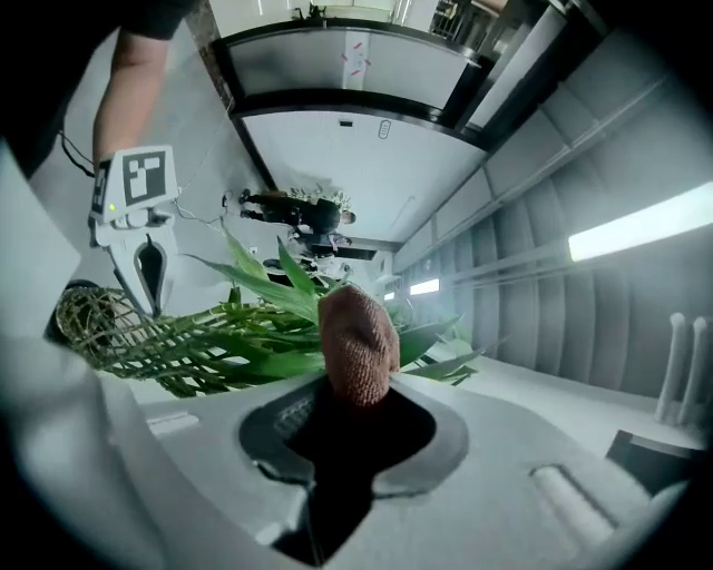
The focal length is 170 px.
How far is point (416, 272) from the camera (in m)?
4.073
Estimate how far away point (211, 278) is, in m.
1.648
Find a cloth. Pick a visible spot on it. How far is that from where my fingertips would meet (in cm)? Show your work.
Where the fingertips would meet: at (347, 363), depth: about 10.7 cm
Cloth: at (359, 335), depth: about 8.9 cm
Ahead = object depth - fingertip depth = 8.9 - 10.7 = -1.8 cm
Right of the fingertips: about 0.7 cm
Down from the fingertips: about -2.5 cm
Straight-line distance = sqrt(ahead^2 + right^2 + down^2) = sqrt((-1.8)^2 + 0.7^2 + (-2.5)^2) = 3.2 cm
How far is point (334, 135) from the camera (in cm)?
170.6
